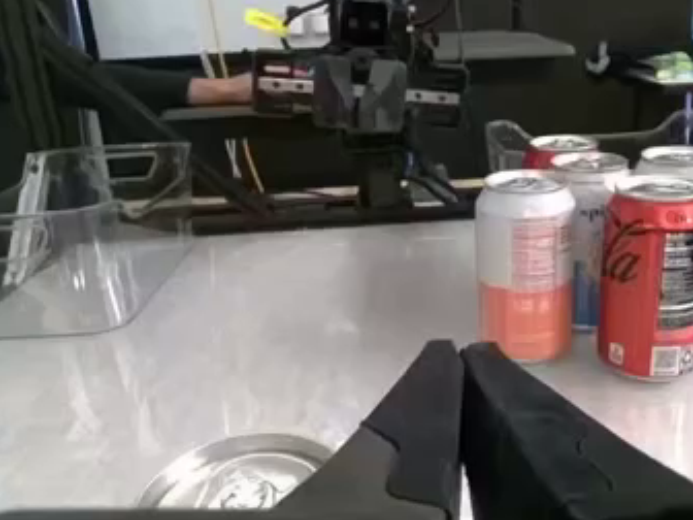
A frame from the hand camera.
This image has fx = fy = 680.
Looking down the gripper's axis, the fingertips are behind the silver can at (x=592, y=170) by 35 cm.
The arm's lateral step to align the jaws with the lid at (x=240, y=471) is 10 cm to the left.
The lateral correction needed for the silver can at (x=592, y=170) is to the right.
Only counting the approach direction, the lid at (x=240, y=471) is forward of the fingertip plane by 20 cm.
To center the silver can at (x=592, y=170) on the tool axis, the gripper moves 12 cm to the right and 5 cm down.
